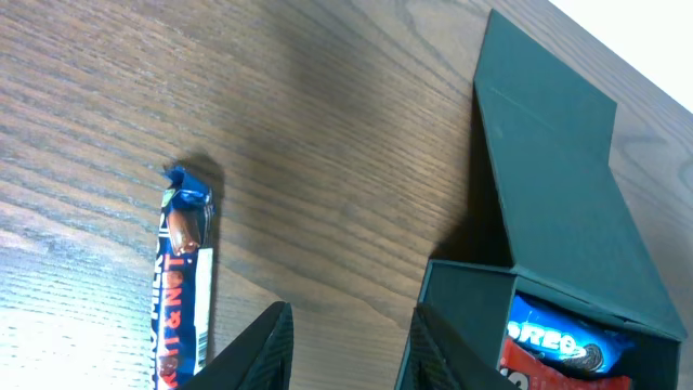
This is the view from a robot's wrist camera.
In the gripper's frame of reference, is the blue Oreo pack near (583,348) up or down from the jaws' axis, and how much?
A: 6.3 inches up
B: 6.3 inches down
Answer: B
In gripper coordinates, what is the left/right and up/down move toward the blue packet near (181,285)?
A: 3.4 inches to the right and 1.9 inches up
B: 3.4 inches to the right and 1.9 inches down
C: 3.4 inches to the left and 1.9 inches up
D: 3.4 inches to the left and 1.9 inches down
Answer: D
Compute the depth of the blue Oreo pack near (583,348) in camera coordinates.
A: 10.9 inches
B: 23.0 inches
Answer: A
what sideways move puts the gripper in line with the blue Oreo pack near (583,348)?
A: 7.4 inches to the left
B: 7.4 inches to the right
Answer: B
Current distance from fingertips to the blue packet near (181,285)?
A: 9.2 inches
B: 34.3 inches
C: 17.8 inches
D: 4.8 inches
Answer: D
